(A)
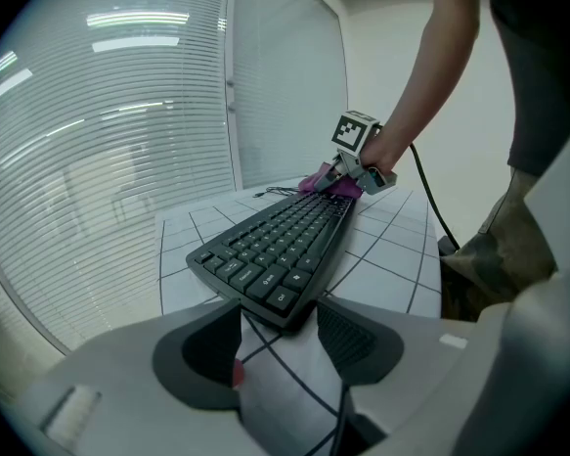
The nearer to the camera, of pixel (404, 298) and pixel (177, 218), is pixel (404, 298).
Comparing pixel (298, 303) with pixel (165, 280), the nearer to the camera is pixel (298, 303).
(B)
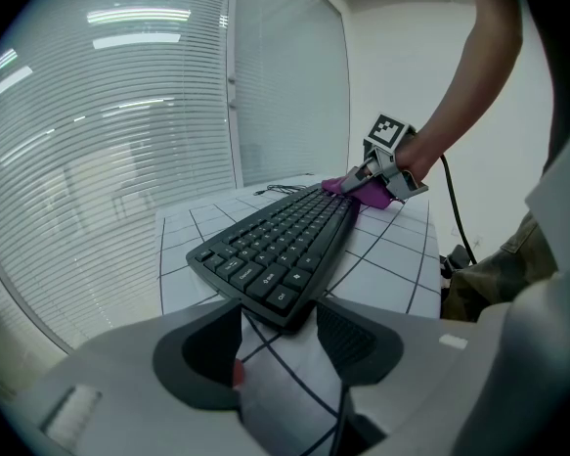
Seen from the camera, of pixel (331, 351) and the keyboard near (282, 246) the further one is the keyboard near (282, 246).
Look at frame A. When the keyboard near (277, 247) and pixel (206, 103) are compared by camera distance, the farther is pixel (206, 103).
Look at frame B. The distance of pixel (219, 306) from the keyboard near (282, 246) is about 0.10 m.
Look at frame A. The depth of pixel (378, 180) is 0.26 m.
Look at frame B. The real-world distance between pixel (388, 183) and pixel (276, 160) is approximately 0.58 m.
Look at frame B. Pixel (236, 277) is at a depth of 0.12 m.
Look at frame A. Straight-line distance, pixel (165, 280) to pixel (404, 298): 0.26 m.
